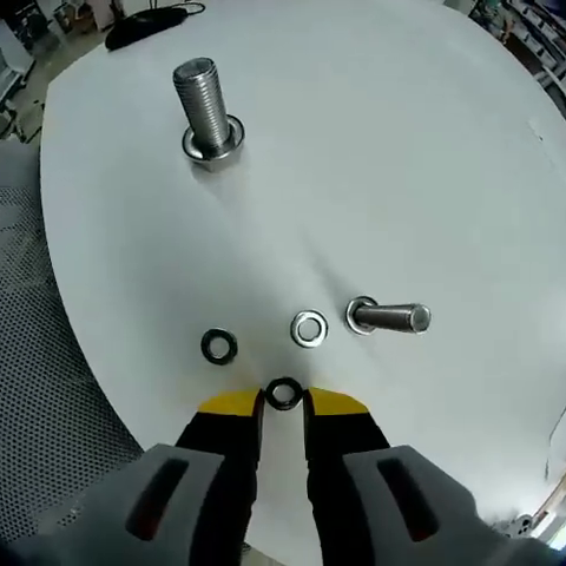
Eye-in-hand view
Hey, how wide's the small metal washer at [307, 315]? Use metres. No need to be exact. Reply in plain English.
The width across the small metal washer at [307, 315] works out to 0.02 metres.
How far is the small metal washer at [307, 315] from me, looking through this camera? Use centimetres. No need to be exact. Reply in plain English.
Relative to the camera, the small metal washer at [307, 315] sits at a depth of 13 centimetres.
